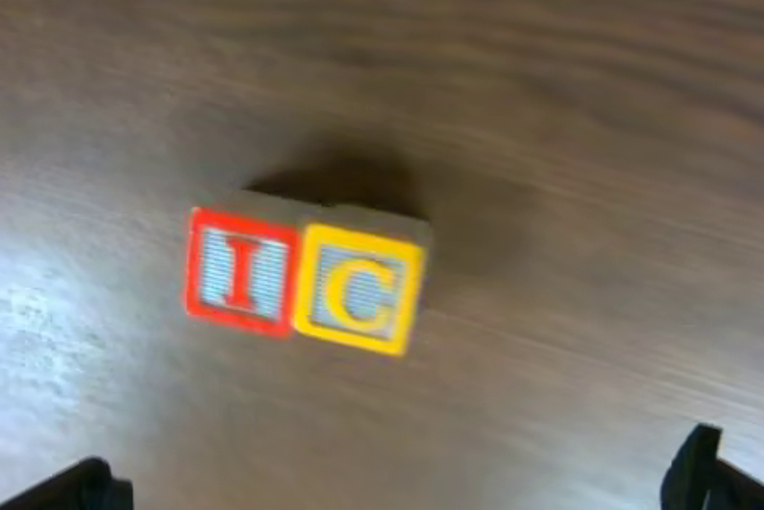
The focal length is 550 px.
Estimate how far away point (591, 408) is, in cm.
16.5
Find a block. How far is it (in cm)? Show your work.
Pixel: (366, 246)
Endpoints: (300, 266), (419, 290)
Apparent size = √((419 - 300)² + (290 - 266)²) = 121 px
Actual size ≈ 3.0 cm
Distance from the camera = focal length × actual size / apparent size = 550 × 3.0 / 121 = 13.6 cm
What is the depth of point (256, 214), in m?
0.137
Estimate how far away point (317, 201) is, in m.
0.159
